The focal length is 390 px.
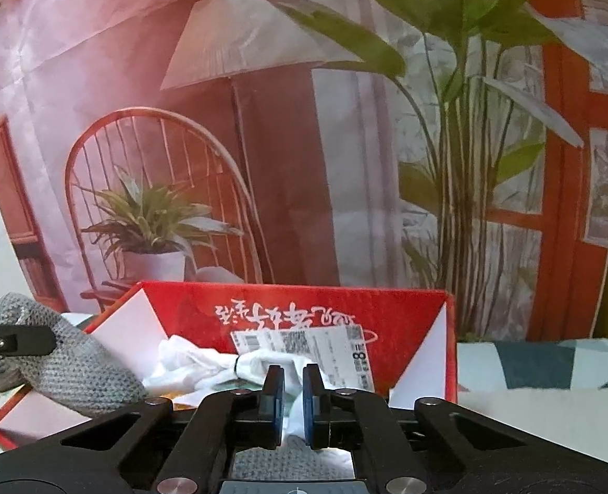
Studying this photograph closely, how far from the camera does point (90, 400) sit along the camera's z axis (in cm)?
23.1

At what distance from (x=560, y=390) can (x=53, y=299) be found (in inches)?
39.17

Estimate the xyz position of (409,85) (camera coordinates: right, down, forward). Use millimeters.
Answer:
(121, -186, 410)

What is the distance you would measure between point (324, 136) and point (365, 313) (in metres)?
0.249

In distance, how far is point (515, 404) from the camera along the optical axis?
30.9 centimetres

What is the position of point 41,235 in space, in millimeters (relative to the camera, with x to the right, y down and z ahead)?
(-575, -37, 721)

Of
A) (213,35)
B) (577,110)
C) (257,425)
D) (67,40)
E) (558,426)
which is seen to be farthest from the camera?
(67,40)

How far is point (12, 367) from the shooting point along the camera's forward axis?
0.220m

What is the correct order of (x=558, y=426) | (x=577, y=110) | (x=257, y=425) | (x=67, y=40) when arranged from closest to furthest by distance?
(x=257, y=425) < (x=558, y=426) < (x=577, y=110) < (x=67, y=40)

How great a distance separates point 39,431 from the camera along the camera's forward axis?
220 millimetres

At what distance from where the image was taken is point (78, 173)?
613 millimetres

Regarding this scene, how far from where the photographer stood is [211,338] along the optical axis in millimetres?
374

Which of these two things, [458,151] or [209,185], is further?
[209,185]

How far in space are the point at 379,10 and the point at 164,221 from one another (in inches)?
17.30

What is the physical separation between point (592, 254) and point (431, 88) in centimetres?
28.9

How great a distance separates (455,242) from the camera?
46.8 cm

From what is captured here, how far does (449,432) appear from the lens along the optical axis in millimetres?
71

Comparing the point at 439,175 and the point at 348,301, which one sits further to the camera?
the point at 439,175

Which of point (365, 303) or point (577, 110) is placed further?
point (577, 110)

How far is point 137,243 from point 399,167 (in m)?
0.449

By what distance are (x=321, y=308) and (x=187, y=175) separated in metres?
0.334

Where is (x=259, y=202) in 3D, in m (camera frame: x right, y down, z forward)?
(-0.061, -0.061, 0.536)

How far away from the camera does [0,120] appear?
0.625 metres
